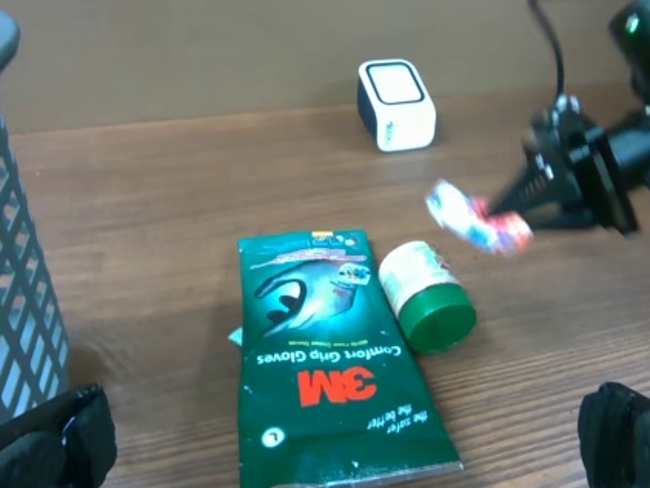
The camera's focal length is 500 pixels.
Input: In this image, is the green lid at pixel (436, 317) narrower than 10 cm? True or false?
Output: true
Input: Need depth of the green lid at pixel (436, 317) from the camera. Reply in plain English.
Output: The camera's distance to the green lid at pixel (436, 317) comes out to 42.1 cm.
